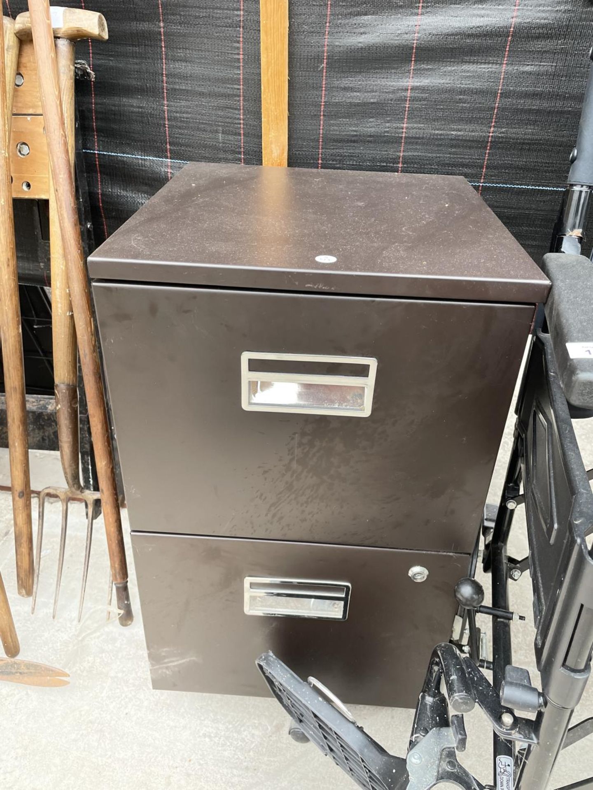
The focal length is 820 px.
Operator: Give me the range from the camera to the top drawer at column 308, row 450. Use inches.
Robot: Approx. 40.9 in
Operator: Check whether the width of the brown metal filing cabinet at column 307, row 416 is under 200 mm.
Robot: No
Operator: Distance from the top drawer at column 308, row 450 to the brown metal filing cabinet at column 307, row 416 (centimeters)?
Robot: Approx. 5.3 cm
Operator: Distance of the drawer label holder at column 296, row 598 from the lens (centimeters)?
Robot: Approx. 117.2 cm
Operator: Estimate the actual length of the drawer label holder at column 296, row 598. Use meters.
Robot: Approx. 0.150 m
